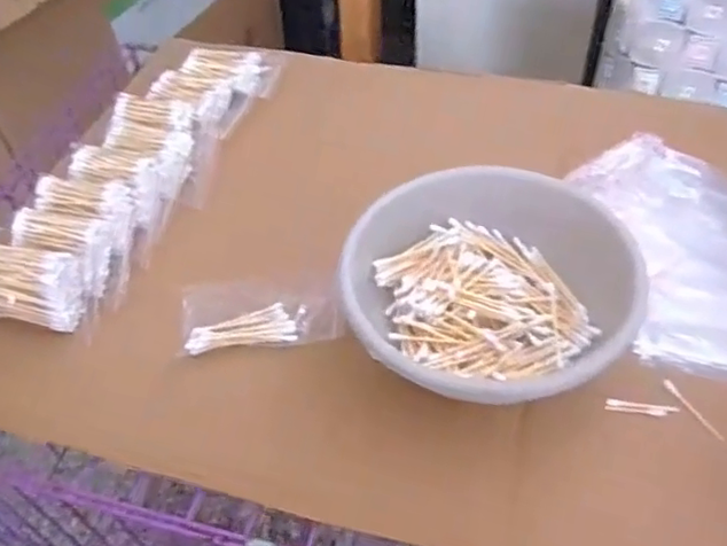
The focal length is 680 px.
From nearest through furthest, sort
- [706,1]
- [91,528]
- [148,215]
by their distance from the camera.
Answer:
[148,215] → [706,1] → [91,528]

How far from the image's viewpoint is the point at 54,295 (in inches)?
19.08

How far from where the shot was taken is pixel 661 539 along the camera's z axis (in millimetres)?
454

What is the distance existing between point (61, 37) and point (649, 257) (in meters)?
0.826

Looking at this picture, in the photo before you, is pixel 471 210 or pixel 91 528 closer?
pixel 471 210

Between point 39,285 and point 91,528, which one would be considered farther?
point 91,528

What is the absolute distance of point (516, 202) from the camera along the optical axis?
1.667ft

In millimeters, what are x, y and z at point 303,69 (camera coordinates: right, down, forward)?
(-60, -203, 679)

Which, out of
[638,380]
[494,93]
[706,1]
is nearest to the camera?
[638,380]

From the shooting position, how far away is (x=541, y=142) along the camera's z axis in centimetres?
72.5

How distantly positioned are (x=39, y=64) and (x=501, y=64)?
30.81 inches

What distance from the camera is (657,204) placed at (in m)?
0.530

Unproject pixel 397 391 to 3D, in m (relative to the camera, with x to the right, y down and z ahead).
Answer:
(0.029, 0.100, 0.576)

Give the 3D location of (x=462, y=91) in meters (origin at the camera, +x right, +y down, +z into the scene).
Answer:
(0.106, -0.194, 0.725)

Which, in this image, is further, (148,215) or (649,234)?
(148,215)

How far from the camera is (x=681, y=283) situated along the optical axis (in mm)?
491

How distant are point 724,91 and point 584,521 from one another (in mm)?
623

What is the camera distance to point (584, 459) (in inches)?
19.45

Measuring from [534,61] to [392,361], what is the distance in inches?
38.54

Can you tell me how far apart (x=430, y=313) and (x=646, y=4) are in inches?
22.81

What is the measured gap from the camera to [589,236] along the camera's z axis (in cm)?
50.3

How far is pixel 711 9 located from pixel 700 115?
23.3 cm

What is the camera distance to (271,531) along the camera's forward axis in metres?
1.010
